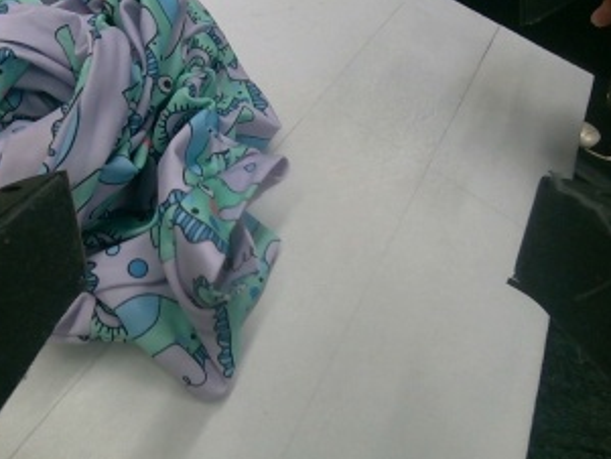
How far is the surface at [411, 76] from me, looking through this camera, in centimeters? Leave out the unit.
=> 37.3
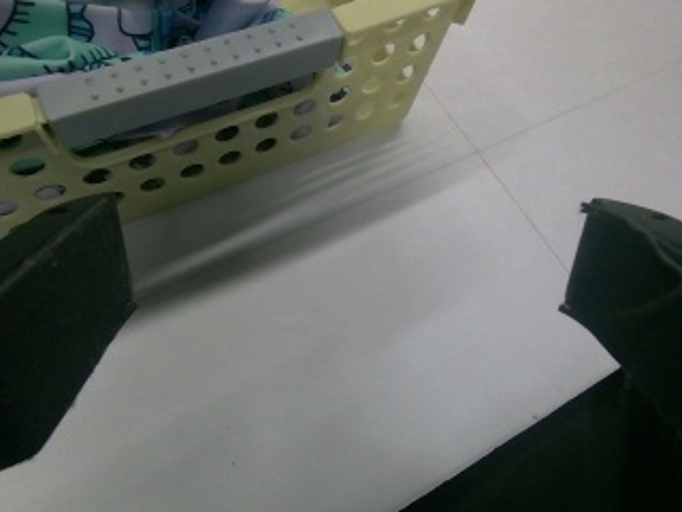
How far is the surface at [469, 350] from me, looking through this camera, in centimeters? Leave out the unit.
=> 18.0
